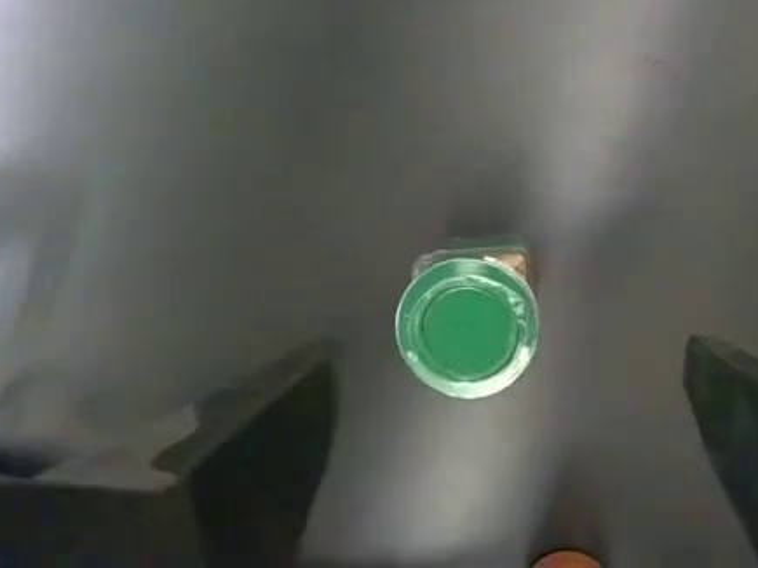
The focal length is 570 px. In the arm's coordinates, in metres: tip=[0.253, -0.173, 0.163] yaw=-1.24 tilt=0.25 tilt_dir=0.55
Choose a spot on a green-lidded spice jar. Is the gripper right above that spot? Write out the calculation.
Green-lidded spice jar: at (467, 324)
Where the gripper would land: (511, 302)
Error right in the image ≈ -0.013 m
Error up in the image ≈ -0.006 m
Image right, in the arm's axes = (cos(yaw), sin(yaw)) = (cos(-1.24), sin(-1.24)) = (0.325, -0.946)
Image up, in the arm's axes = (-sin(yaw), cos(yaw)) = (0.946, 0.325)
Move = error right × image right + error up × image up = -0.013 × (0.325, -0.946) + (-0.006) × (0.946, 0.325) = (-0.010, 0.010) m
Target = tip + move = (0.253, -0.173) + (-0.010, 0.010) = (0.243, -0.163) m
Length of the move = √((-0.010)² + 0.010²) = 0.014 m
Lined up (within 0.02 m)? 0.014 < 0.02, so yes
